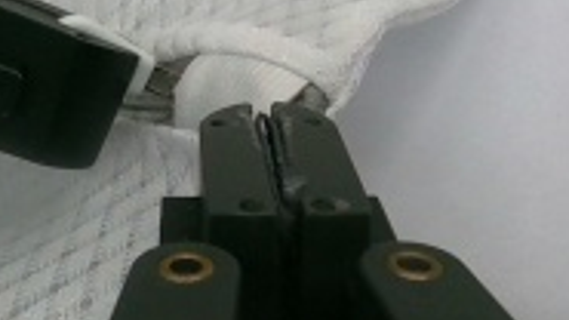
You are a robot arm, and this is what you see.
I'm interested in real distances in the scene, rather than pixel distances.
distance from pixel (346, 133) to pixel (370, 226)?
9.6 cm
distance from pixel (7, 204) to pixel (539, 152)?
12.6 cm
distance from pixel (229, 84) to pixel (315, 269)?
5.5 cm
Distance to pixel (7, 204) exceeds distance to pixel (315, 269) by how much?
5.3 cm
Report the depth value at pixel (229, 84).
12.5 cm
